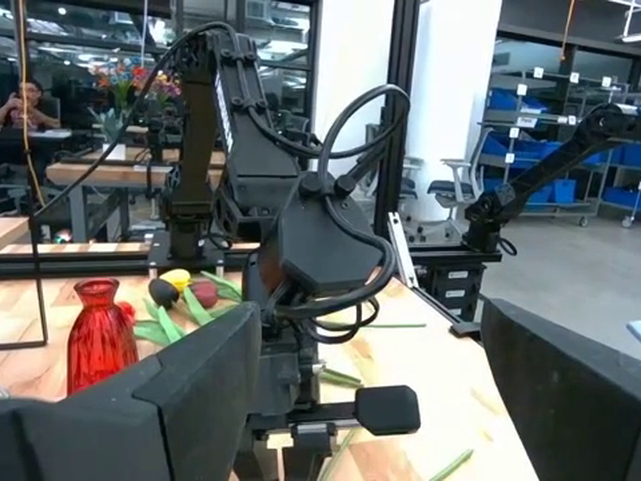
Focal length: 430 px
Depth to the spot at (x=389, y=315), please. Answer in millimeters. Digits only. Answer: 636
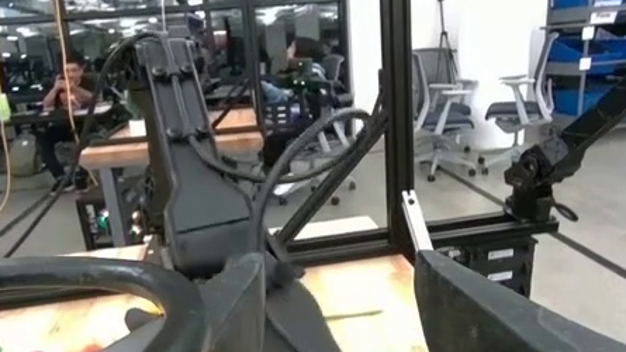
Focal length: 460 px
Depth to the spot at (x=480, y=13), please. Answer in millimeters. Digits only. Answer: 4507
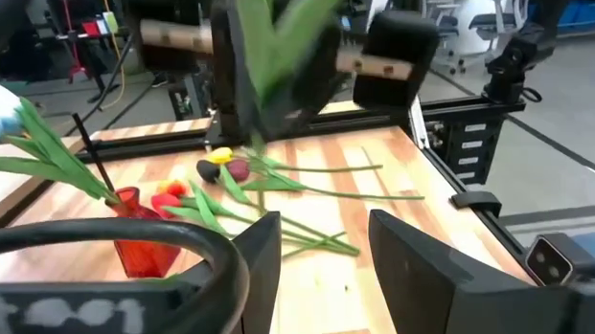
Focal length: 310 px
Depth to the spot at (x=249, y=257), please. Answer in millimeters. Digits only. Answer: 70
